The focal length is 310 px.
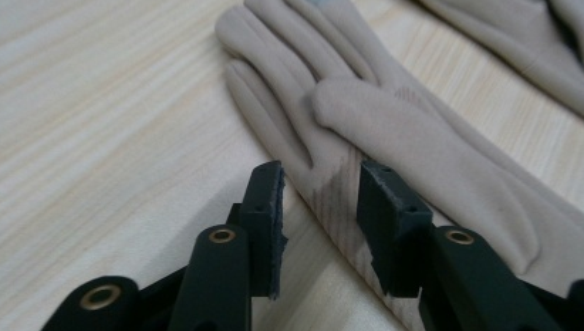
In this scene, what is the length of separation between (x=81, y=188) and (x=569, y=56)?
0.256 metres

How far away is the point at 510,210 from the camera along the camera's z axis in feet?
0.362

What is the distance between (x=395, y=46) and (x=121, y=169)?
14.8cm

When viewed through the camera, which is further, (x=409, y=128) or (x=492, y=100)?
(x=492, y=100)

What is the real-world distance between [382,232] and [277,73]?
0.265 feet

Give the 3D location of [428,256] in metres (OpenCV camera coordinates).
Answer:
(0.032, 0.021, 0.072)

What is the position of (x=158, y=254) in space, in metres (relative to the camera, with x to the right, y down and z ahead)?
(-0.049, 0.033, 0.113)

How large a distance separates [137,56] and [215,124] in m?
0.053

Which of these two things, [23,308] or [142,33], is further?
[142,33]

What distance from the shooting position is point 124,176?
0.122m

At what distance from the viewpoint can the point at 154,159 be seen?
0.127 metres

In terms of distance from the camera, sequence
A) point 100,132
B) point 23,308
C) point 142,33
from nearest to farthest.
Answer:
point 23,308 → point 100,132 → point 142,33

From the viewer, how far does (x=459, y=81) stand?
0.532ft

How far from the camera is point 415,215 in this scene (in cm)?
7.1

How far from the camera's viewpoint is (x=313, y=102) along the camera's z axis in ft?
0.377

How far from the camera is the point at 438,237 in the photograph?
0.068 meters

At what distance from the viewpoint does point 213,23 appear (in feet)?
0.524

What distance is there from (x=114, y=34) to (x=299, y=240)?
13.2 centimetres

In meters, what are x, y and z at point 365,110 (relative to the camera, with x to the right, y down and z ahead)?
(0.028, -0.021, 0.116)

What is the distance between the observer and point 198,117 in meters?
0.137

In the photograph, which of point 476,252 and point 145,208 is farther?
point 145,208

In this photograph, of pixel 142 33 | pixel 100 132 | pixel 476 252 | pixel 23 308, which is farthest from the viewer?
pixel 142 33

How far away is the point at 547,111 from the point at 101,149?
0.216m
